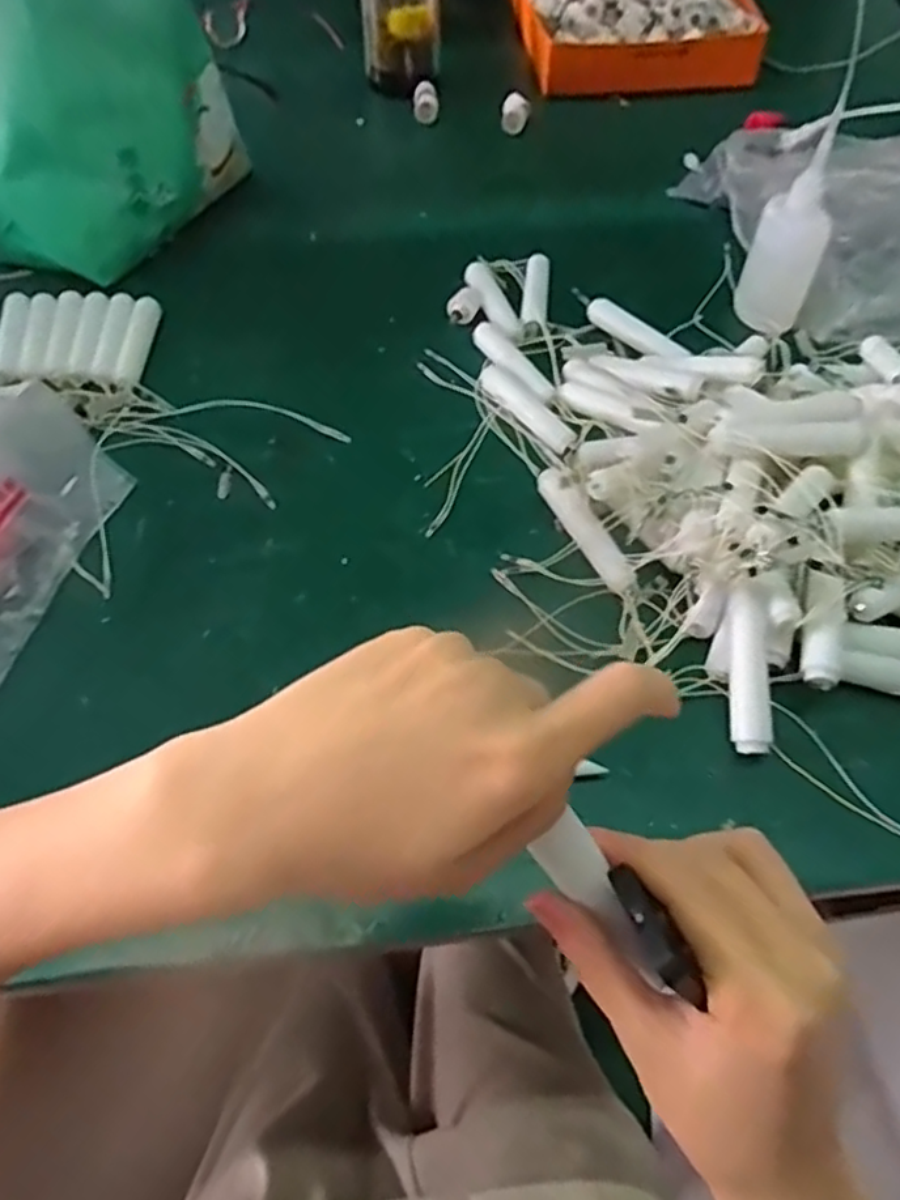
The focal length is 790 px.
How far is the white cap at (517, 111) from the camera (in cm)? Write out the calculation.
Opposite edges: (515, 91), (515, 137)
Actual size ≈ 4.6 cm
Size in the image = 137 − 91 = 46 px
Distance from the camera = focal length × actual size ÷ size in the image = 790 × 4.6 ÷ 46 = 79.0 cm
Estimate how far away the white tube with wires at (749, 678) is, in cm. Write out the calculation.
Opposite edges: (745, 582), (752, 755)
Actual size ≈ 9.0 cm
Size in the image = √((752 − 745)² + (755 − 582)²) = 173 px
Distance from the camera = focal length × actual size ÷ size in the image = 790 × 9.0 ÷ 173 = 41.1 cm
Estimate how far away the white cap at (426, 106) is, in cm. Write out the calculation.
Opposite edges: (423, 80), (427, 126)
Actual size ≈ 4.8 cm
Size in the image = √((427 − 423)² + (126 − 80)²) = 46 px
Distance from the camera = focal length × actual size ÷ size in the image = 790 × 4.8 ÷ 46 = 82.4 cm
